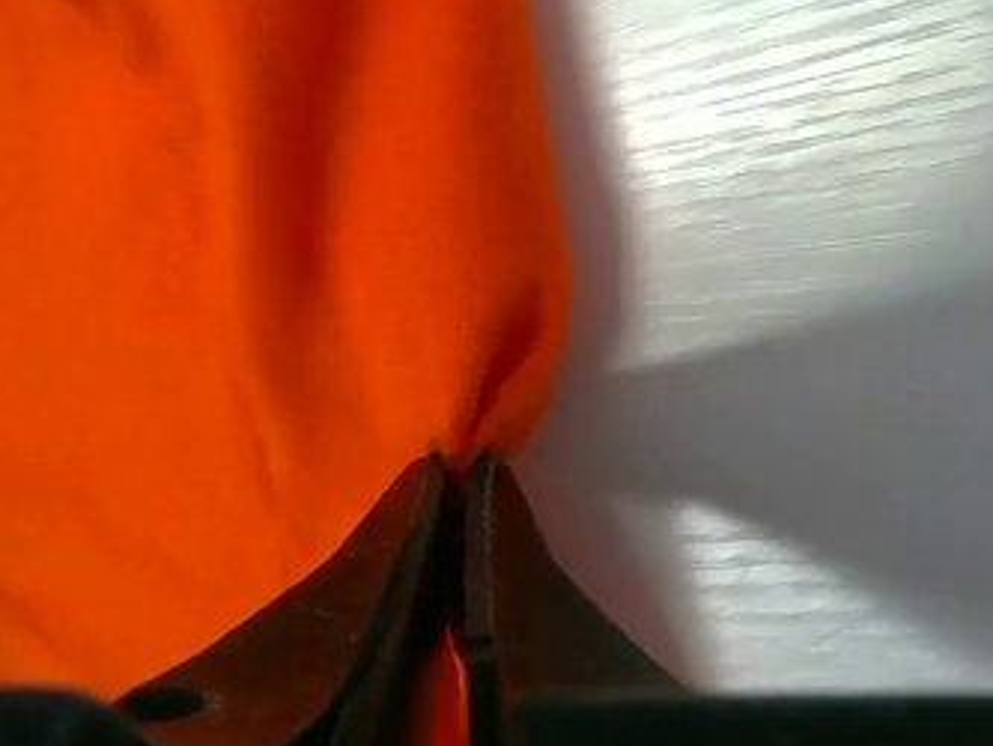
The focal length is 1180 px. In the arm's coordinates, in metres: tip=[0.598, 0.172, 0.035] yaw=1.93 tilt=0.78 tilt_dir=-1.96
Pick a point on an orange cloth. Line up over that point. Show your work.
Orange cloth: at (96, 213)
Where the gripper would land: (494, 463)
Offset right in the image ≈ -0.073 m
Offset up in the image ≈ 0.023 m
Image right, in the arm's axes = (cos(yaw), sin(yaw)) = (cos(1.93), sin(1.93)) = (-0.352, 0.936)
Image up, in the arm's axes = (-sin(yaw), cos(yaw)) = (-0.936, -0.352)
Move = offset right × image right + offset up × image up = -0.073 × (-0.352, 0.936) + 0.023 × (-0.936, -0.352) = (0.004, -0.076) m
New position = tip + move = (0.598, 0.172) + (0.004, -0.076) = (0.602, 0.096) m
Distance to move = √(0.004² + (-0.076)²) = 0.076 m
Lined up before the move (within 0.02 m)? 0.076 ≥ 0.02, so no
